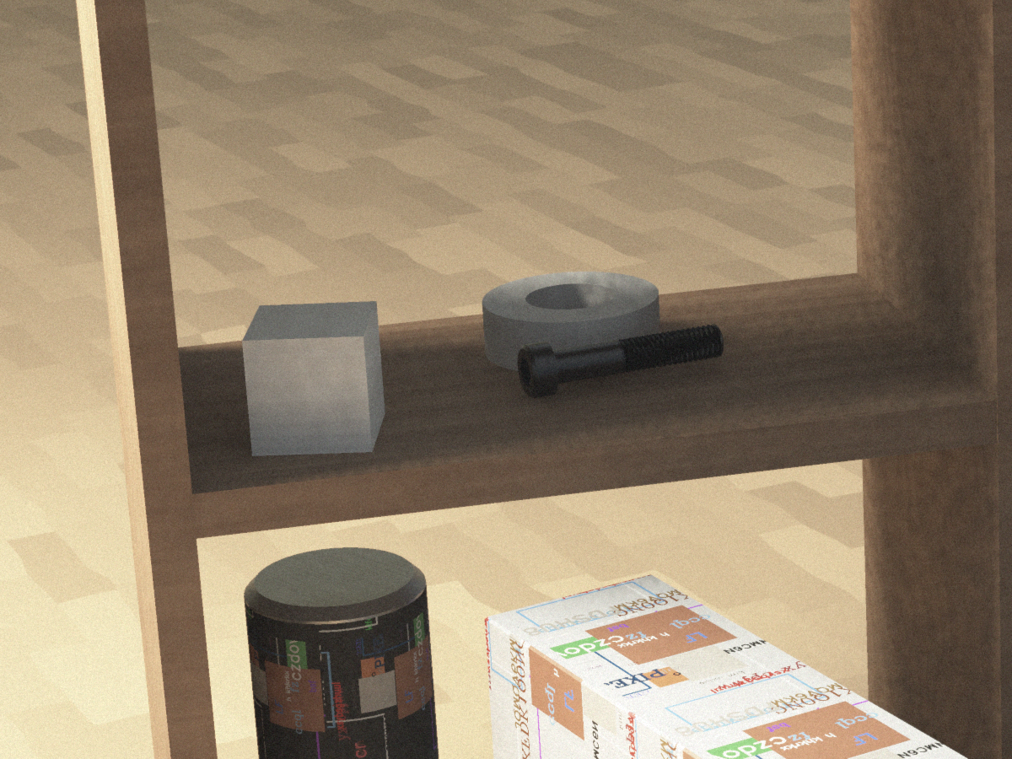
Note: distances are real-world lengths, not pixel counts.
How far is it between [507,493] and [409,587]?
0.390ft

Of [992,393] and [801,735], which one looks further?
[992,393]

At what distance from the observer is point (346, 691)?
3.654 feet

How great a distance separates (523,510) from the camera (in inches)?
62.36

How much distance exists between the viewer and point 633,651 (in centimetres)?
95.1

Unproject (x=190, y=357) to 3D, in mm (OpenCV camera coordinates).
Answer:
(-114, -8, 1137)

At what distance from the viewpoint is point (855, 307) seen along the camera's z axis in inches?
45.18

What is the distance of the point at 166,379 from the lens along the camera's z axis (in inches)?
38.75

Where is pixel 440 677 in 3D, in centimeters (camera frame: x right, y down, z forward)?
(-2.9, 13.2, 138.8)

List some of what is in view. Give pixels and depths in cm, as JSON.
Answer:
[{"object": "bolt", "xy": [612, 357], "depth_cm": 107.0}]

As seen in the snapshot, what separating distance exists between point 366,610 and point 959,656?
21.1 cm

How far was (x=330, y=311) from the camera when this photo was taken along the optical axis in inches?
41.05

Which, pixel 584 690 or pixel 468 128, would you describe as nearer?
pixel 584 690

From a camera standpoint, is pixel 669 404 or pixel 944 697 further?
pixel 944 697

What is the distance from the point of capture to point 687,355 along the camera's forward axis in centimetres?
108.0

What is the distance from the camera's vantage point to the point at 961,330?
1.068 metres

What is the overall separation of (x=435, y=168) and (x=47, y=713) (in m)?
0.957

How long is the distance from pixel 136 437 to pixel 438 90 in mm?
1532
